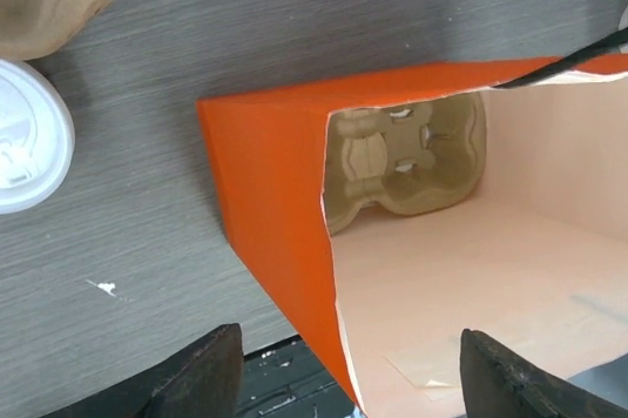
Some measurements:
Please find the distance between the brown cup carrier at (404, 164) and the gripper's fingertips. 30.5 centimeters
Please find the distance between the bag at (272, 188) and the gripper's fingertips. 9.5 centimeters
